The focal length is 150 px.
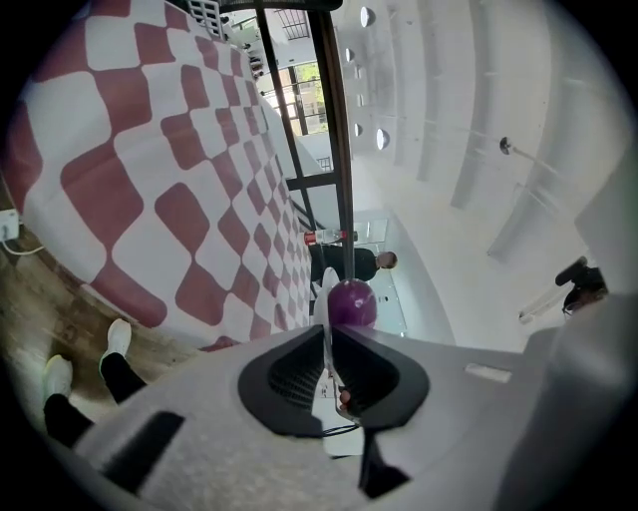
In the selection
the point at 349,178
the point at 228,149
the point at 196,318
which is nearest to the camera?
the point at 196,318

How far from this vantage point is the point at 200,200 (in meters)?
0.20

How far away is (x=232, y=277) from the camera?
26.8 centimetres

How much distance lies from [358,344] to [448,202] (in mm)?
4038

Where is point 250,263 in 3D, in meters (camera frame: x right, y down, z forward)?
(-0.171, 0.023, 0.337)

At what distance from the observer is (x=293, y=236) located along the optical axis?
708 mm

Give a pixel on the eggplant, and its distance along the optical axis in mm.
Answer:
[351, 303], 112 mm

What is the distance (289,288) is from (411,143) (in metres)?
5.00

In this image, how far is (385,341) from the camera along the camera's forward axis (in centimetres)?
7.5

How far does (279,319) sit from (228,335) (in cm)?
22.7

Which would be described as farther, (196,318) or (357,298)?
(196,318)

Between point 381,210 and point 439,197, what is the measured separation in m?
1.74

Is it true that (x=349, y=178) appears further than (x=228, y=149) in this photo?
Yes

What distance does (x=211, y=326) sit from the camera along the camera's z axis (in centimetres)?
19.4

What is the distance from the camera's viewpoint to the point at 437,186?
295.1 centimetres

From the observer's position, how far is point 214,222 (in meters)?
0.23

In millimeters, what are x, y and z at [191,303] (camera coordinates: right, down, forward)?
(-185, 70, 167)

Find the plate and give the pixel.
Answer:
[325,317]

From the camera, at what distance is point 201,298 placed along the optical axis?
0.613 feet
